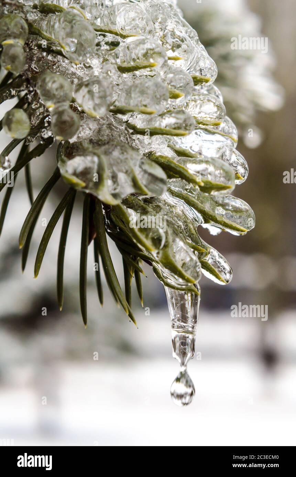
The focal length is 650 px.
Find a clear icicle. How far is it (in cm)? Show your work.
Position in the image: (183, 339)
Edge pixels: (183, 291), (183, 405)
Size in pixels = 405 - 291 = 114 px
Actual size ≈ 2.4 cm
Distance from the camera = focal length * actual size / size in pixels = 650 * 2.4 / 114 = 13.7 cm
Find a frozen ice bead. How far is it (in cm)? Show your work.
Position in the image: (163, 123)
Edge pixels: (128, 124), (194, 123)
Size in pixels = sqrt((194 - 128)^2 + (124 - 123)^2) = 66 px
Actual size ≈ 1.2 cm
Distance from the camera = focal length * actual size / size in pixels = 650 * 1.2 / 66 = 11.8 cm
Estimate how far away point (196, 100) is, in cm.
13.8
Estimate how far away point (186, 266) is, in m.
0.120
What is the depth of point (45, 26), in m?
0.126
